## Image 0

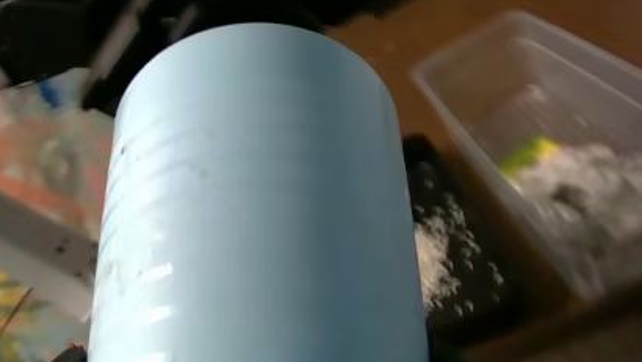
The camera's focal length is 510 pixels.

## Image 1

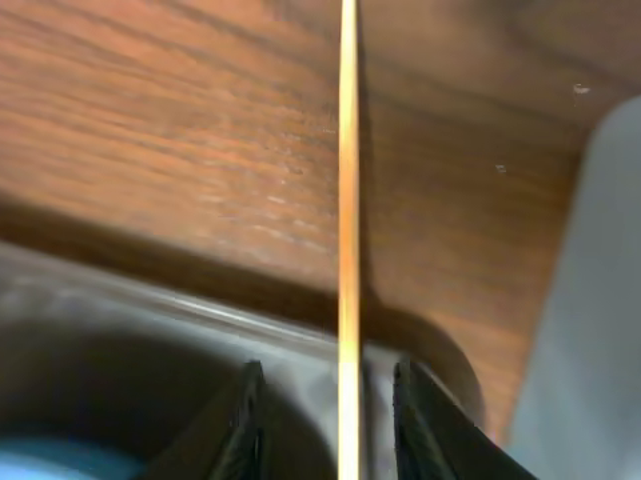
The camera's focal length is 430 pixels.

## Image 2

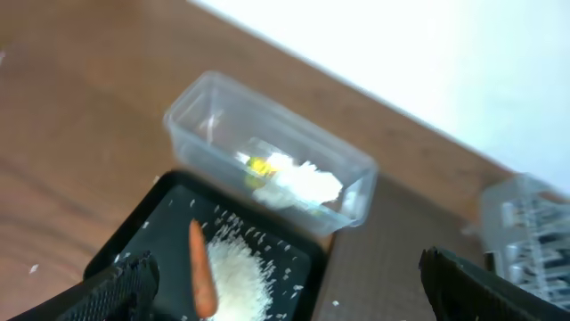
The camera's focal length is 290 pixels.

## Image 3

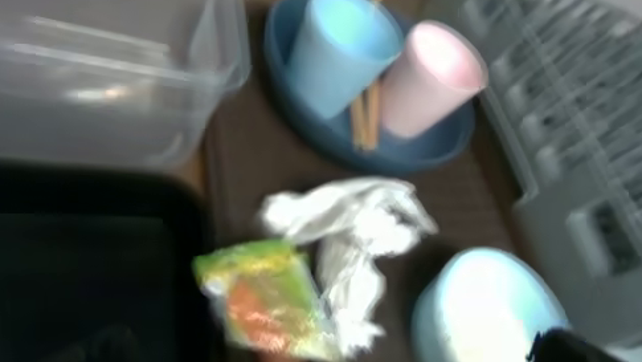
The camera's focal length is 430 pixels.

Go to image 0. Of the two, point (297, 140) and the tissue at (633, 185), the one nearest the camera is point (297, 140).
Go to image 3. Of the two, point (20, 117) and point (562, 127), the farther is point (562, 127).
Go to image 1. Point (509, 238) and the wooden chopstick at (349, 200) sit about 2.5 inches from each other.
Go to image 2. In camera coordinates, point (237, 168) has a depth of 15.9 inches.
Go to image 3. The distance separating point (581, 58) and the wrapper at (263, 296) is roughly 26.9 inches.
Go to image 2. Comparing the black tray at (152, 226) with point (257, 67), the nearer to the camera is the black tray at (152, 226).
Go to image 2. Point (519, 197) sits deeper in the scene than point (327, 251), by 3.6 inches.
